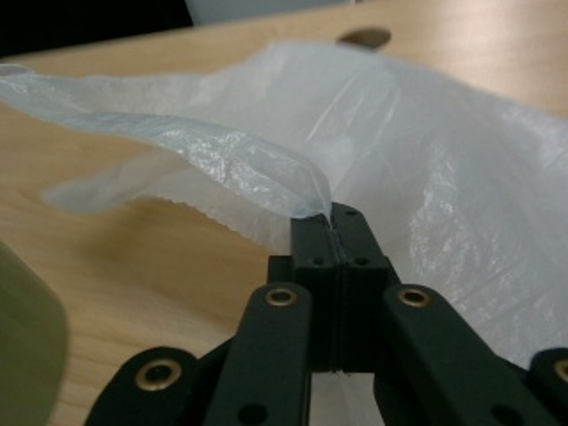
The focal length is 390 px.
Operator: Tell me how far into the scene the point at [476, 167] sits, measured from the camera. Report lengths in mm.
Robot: Approximately 194 millimeters.
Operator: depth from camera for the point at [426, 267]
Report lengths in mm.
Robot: About 169 millimeters from the camera.
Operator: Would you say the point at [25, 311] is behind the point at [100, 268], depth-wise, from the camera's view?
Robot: Nope
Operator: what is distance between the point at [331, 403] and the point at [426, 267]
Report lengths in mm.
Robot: Straight line: 72 millimeters.
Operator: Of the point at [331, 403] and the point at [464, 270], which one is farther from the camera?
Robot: The point at [464, 270], it's more distant.
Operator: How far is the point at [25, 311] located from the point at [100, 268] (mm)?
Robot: About 55 millimeters, straight-line.
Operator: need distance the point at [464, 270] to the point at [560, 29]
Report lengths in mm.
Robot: Roughly 221 millimeters.
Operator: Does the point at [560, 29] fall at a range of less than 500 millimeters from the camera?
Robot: Yep
